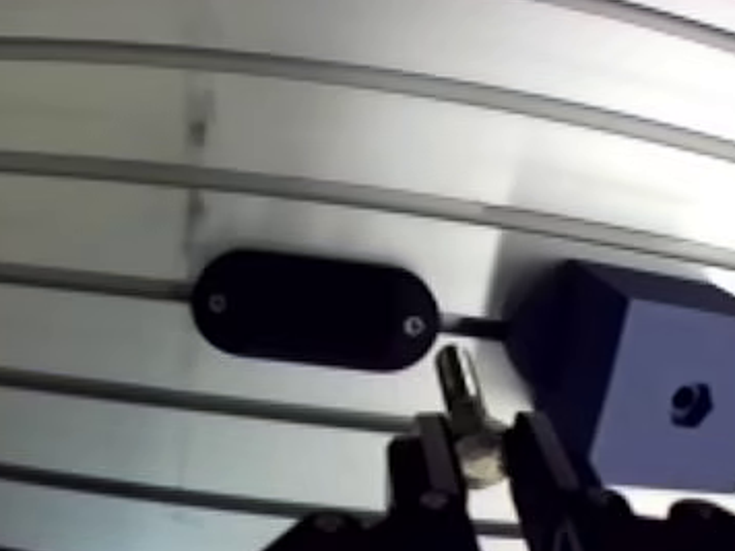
width of the black oval holder: 0.05 m
object length the black oval holder: 0.11 m
deeper object, the black oval holder vs the blue cube: the black oval holder
